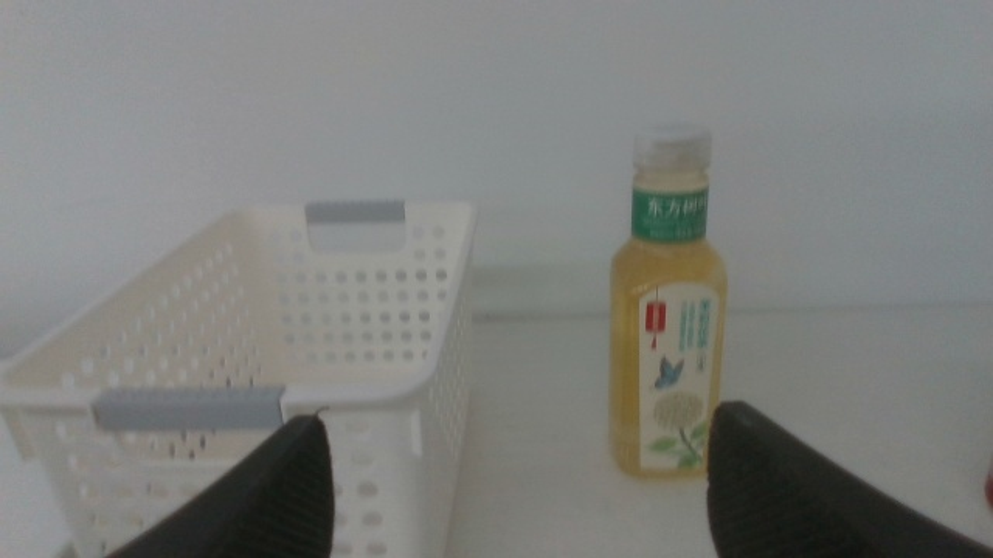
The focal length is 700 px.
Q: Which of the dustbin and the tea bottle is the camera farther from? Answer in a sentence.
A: In terms of distance to the camera, between the dustbin and the tea bottle the larger belongs to the dustbin.
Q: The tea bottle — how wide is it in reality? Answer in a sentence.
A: The tea bottle measures 6.1 cm across.
